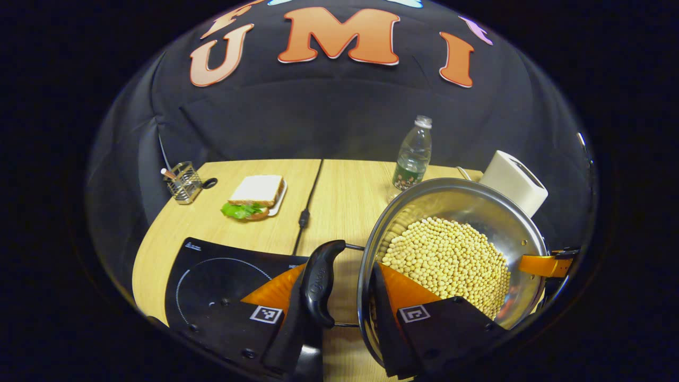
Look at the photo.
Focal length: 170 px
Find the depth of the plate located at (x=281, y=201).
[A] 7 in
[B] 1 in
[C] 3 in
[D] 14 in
[D]
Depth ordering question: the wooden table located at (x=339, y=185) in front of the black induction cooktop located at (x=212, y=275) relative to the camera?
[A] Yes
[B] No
[B]
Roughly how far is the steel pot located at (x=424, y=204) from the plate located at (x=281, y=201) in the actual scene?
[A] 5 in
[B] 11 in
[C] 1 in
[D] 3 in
[B]
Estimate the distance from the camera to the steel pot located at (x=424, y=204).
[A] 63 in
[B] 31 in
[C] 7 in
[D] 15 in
[C]
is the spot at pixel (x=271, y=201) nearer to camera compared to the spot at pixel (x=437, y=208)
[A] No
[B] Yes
[A]
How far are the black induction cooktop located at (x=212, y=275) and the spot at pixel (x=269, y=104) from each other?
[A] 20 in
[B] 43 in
[A]
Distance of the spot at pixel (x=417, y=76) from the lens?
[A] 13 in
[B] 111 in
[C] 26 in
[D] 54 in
[A]
